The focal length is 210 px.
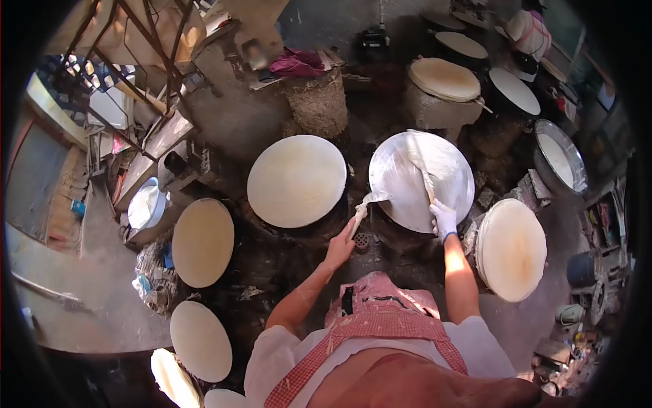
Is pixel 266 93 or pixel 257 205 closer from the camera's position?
pixel 257 205

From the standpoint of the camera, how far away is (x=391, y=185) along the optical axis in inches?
26.19

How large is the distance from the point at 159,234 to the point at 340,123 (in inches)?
57.45

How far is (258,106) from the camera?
3.504 feet

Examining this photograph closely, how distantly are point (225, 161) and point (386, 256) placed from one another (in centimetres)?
125.1

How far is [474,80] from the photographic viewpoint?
725 millimetres

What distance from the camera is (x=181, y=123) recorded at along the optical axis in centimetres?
101.4

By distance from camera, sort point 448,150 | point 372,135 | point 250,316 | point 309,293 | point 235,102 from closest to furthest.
point 309,293
point 448,150
point 250,316
point 235,102
point 372,135

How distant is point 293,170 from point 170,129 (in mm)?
1007

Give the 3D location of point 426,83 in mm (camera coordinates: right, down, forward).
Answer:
(511, -604, 803)

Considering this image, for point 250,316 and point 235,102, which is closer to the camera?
point 250,316

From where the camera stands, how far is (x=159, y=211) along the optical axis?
1.020 meters

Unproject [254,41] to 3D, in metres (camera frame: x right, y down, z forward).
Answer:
(-0.318, -0.766, 0.707)

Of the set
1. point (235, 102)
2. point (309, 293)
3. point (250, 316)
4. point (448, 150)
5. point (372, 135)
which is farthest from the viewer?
point (372, 135)

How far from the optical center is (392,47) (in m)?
1.311

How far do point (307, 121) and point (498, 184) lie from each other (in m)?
1.472

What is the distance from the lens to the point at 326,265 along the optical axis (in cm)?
50.4

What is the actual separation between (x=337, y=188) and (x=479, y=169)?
1197 mm

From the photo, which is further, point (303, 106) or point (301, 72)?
point (303, 106)

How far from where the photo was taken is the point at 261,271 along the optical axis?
1.003 meters

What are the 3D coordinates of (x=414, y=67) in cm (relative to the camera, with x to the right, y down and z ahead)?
(49.1, -73.7, 85.1)

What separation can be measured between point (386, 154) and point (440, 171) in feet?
0.679

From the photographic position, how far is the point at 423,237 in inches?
24.17
